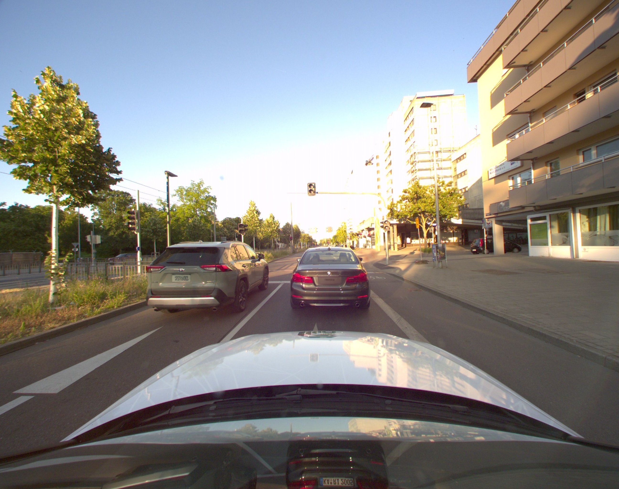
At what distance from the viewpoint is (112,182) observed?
22.8 ft

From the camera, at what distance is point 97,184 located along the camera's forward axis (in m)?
6.77

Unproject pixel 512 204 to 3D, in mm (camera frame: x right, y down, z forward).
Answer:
(11645, -2266, 13568)

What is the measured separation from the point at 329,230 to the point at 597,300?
70.4 m

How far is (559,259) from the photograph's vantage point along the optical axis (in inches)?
471

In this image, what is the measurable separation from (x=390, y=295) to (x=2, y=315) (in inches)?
351

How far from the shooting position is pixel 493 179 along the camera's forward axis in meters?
17.1

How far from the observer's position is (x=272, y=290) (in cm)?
781

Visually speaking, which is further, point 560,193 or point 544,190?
point 544,190

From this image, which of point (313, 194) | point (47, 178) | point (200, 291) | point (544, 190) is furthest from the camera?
point (313, 194)

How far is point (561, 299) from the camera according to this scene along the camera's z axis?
5056 millimetres

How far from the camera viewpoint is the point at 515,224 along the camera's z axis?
35488 mm

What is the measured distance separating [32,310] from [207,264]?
13.2 feet

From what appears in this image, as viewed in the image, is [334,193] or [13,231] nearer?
[334,193]

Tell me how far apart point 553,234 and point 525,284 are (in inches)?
382

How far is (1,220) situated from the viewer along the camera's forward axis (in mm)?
43292

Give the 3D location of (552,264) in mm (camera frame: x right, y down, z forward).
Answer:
(10555, 935, 10252)

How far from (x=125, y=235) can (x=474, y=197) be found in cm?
7533

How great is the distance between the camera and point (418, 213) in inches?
1417

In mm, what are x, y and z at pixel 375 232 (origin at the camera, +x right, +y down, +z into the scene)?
(11979, -2052, 45225)

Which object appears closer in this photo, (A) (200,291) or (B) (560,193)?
(A) (200,291)

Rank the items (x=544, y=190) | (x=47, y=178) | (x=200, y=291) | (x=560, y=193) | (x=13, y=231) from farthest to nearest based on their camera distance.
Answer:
(x=13, y=231), (x=544, y=190), (x=560, y=193), (x=47, y=178), (x=200, y=291)

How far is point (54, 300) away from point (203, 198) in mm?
73208
